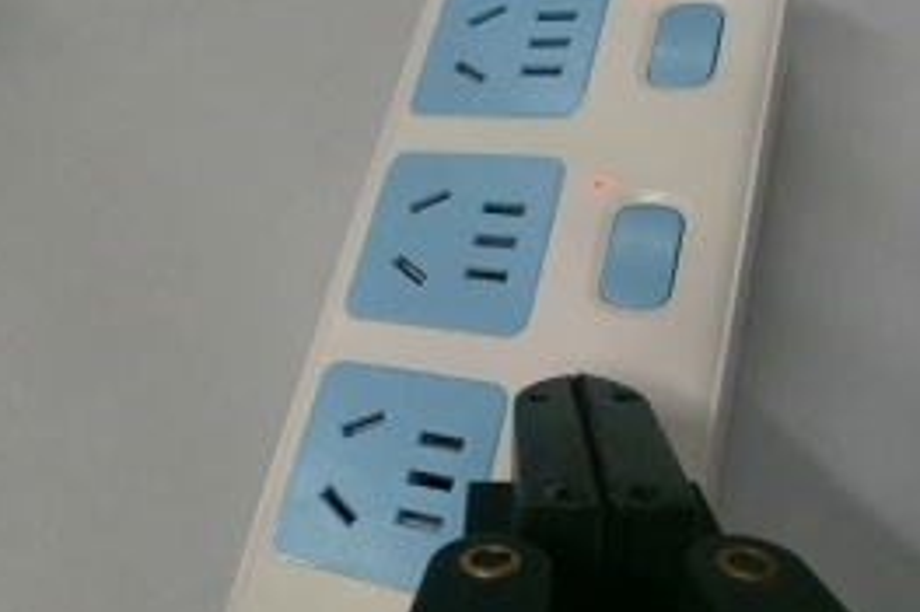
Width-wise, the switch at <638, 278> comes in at 1.0 cm.
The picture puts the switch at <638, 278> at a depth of 11.9 cm.
